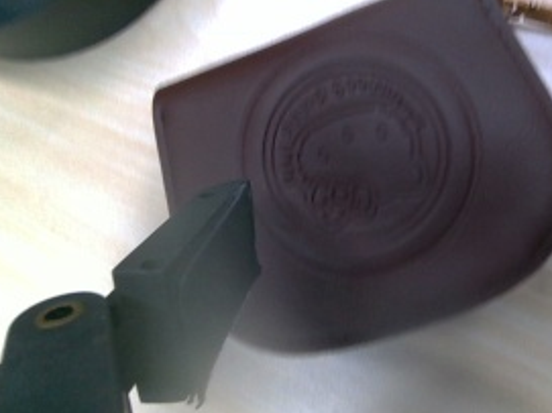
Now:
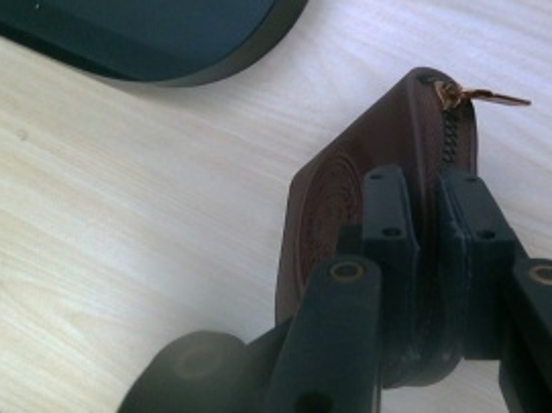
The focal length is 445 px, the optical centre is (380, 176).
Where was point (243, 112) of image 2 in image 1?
[116, 93]
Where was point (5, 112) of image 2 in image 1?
out of view
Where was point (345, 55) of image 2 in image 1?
[251, 9]
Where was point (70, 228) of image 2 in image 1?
out of view
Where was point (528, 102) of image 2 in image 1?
moved
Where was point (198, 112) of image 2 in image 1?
[59, 95]
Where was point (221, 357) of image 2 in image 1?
on the gripper
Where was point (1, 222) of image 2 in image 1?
out of view
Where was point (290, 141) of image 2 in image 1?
hidden
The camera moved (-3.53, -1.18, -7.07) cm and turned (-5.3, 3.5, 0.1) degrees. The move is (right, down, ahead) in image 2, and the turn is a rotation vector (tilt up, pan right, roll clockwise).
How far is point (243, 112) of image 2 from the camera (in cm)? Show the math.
Same point in image 1: (116, 93)
Lens distortion: small
Without the rotation = (116, 93) rotated by (5.3, -3.5, -0.1) degrees = (71, 46)
Parallax in x = 71 - 243 = -172 px
Pixels from centre = 71 - 380 = -309 px
Depth = (focal length * move right - pixels from centre * move ahead) / parallax = (445 * (-3.53) - (-309) * (-7.07)) / (-172) = (-1570.85 - 2184.63) / (-172) = -3755.48 / (-172) = 21.8 cm
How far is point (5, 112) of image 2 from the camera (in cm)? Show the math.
Same point in image 1: out of view, so can't triangulate
Estimated depth ~ 22.8 cm
